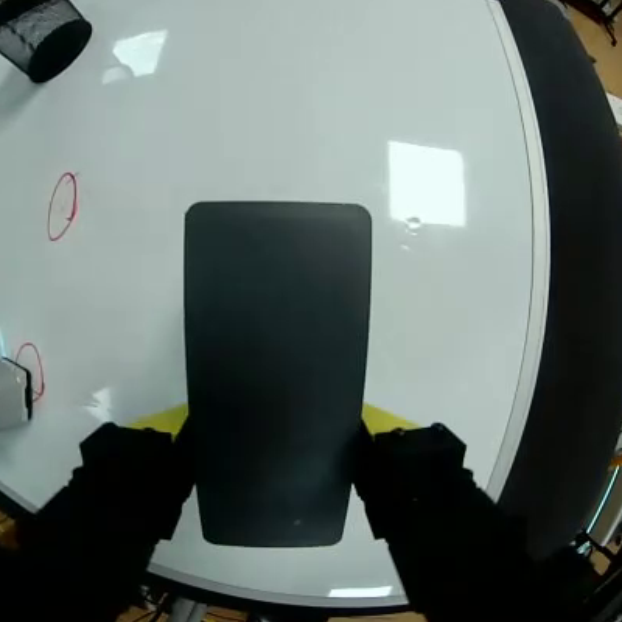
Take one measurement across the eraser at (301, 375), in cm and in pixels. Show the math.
Actual size: about 4.9 cm
Edges: (187, 374), (365, 376)
Apparent size = sqrt((365 - 187)^2 + (376 - 374)^2) = 178 px
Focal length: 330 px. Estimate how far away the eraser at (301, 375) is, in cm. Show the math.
Distance from the camera = focal length * actual size / apparent size = 330 * 4.9 / 178 = 9.1 cm
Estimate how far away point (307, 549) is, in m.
0.17
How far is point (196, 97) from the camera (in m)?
0.20
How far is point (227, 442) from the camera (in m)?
0.09
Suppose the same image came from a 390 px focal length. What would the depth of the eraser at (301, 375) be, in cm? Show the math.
Distance from the camera = focal length * actual size / apparent size = 390 * 4.9 / 178 = 10.7 cm
